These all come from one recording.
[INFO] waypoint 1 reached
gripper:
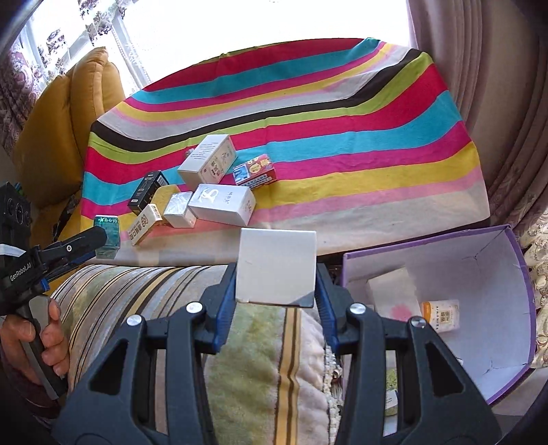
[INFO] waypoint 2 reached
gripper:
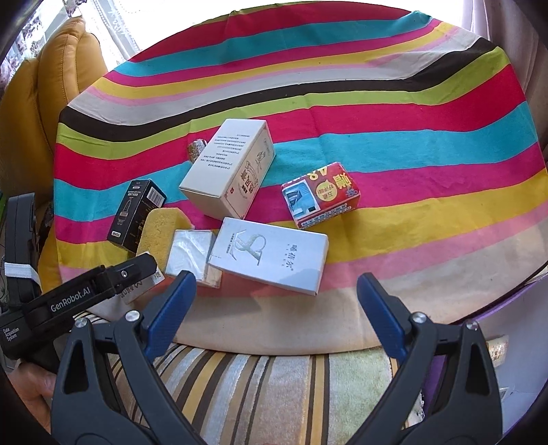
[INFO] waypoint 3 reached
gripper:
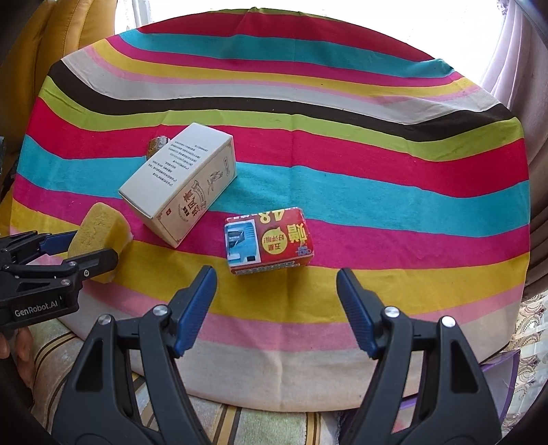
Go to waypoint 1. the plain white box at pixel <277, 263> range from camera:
4.0 inches
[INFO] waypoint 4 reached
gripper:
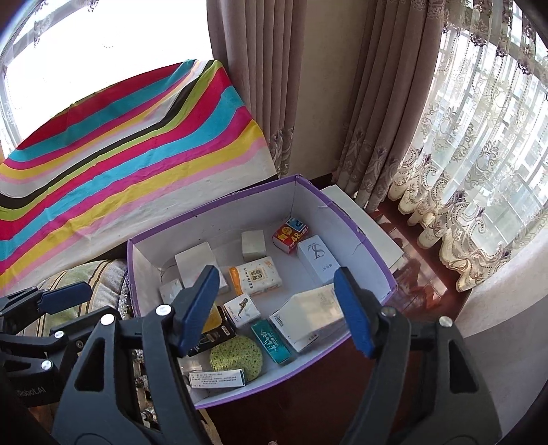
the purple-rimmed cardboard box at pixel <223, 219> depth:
13.1 inches
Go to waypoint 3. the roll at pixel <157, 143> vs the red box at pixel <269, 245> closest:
the red box
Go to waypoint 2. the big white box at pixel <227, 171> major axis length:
4.2 inches
